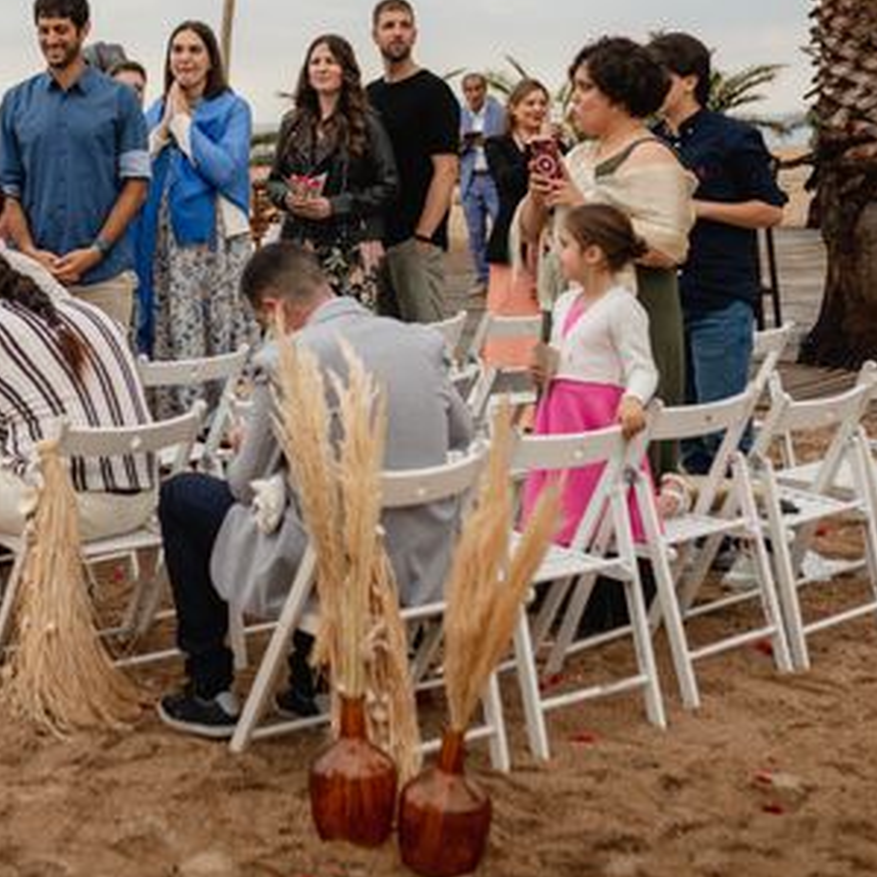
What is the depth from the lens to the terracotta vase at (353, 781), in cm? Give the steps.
Opposite edges: (360, 698), (342, 843)
Physical size parallel to the image plane ≈ 29.7 cm
Size in the image = sqrt((360 - 342)^2 + (843 - 698)^2) = 146 px
Focal length ≈ 1700 px
Depth = focal length * physical size / size in the image = 1700 * 29.7 / 146 = 345.8 cm
